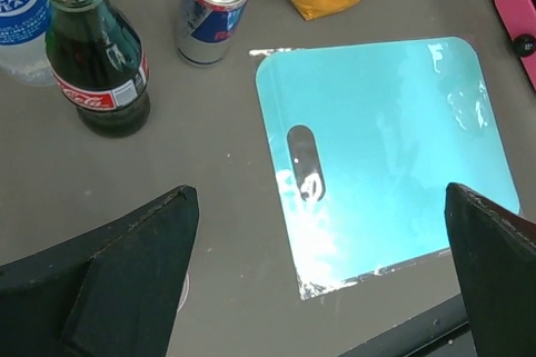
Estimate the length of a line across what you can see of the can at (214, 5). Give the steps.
Actual span ≈ 5.2 cm
Edge pixels: (181, 1), (243, 9)
Span in the image = √((243 - 181)² + (9 - 1)²) = 63 px
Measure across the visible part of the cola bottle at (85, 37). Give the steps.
Actual span ≈ 4.9 cm
Edge pixels: (48, 57), (125, 18)
Span in the image = √((125 - 48)² + (57 - 18)²) = 86 px
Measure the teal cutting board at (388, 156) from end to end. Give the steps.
Actual span ≈ 25.0 cm
Edge pixels: (364, 46), (412, 258)
Span in the image = √((412 - 364)² + (258 - 46)²) = 217 px
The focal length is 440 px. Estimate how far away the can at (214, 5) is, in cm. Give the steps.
Depth = focal length · actual span / span in the image = 440 · 5.2 / 63 = 36.3 cm
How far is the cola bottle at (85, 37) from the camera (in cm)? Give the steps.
Depth = focal length · actual span / span in the image = 440 · 4.9 / 86 = 25.1 cm
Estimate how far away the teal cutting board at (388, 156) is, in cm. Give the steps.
Depth = focal length · actual span / span in the image = 440 · 25.0 / 217 = 50.7 cm
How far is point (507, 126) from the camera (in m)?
0.570
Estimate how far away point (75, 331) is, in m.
0.077
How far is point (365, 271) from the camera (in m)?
0.462
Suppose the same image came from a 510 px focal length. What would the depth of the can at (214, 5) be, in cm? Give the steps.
Depth = focal length · actual span / span in the image = 510 · 5.2 / 63 = 42.1 cm
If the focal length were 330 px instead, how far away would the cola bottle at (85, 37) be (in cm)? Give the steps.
Depth = focal length · actual span / span in the image = 330 · 4.9 / 86 = 18.8 cm
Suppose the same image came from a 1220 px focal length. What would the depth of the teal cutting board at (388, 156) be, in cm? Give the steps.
Depth = focal length · actual span / span in the image = 1220 · 25.0 / 217 = 140.6 cm
